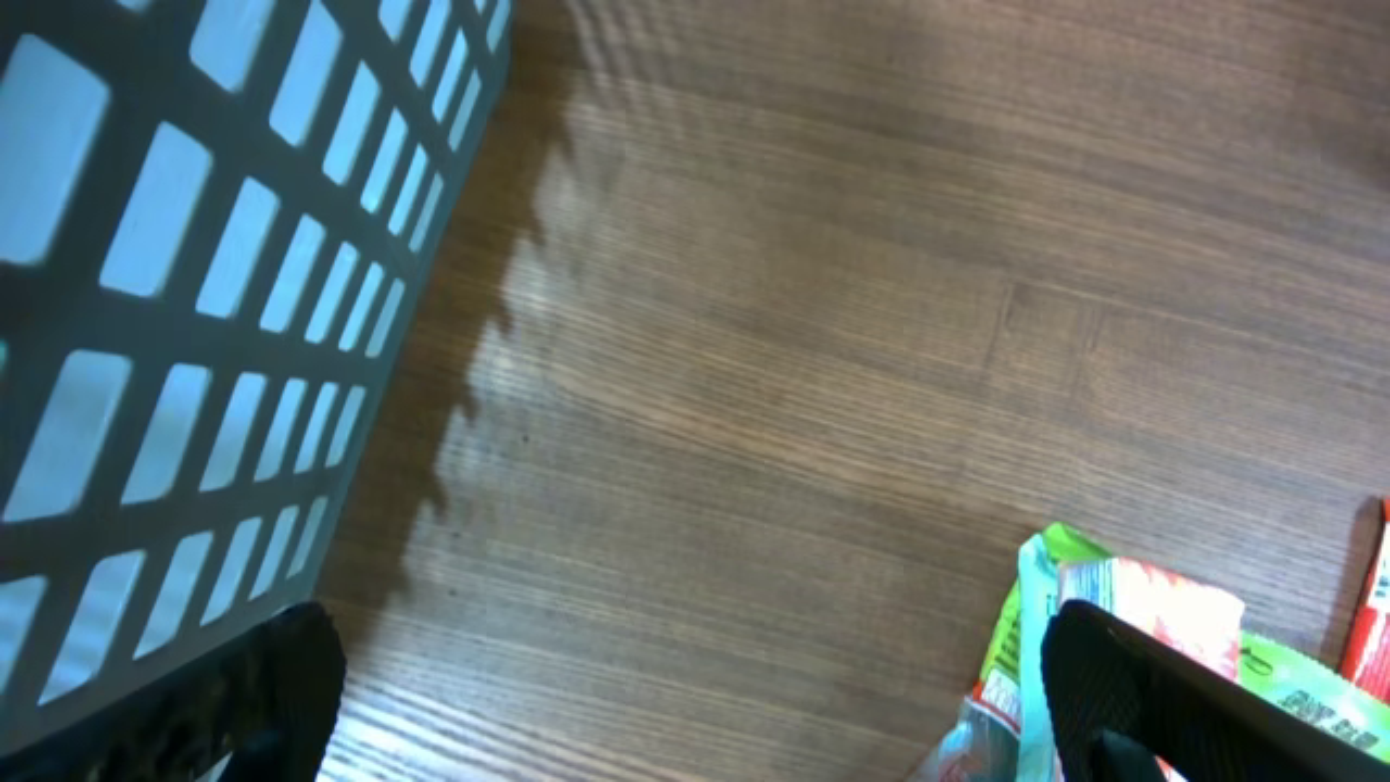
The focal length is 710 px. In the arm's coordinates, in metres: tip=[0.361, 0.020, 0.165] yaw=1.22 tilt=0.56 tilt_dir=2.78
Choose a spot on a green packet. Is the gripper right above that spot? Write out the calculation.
Green packet: pixel (1286, 676)
Going straight down, the gripper lands at: (690, 528)
Error right in the image ~ 0.215 m
Error up in the image ~ -0.050 m
Image right, in the arm's axes = (cos(yaw), sin(yaw)) = (cos(1.22), sin(1.22)) = (0.344, 0.939)
Image up, in the arm's axes = (-sin(yaw), cos(yaw)) = (-0.939, 0.344)
Move = error right * image right + error up * image up = 0.215 * (0.344, 0.939) + (-0.050) * (-0.939, 0.344) = (0.121, 0.185) m
Goal = tip + move = (0.361, 0.020) + (0.121, 0.185) = (0.482, 0.205) m
Length of the move = sqrt(0.121**2 + 0.185**2) = 0.221 m
Lined up (within 0.02 m)? 0.221 >= 0.02, so no
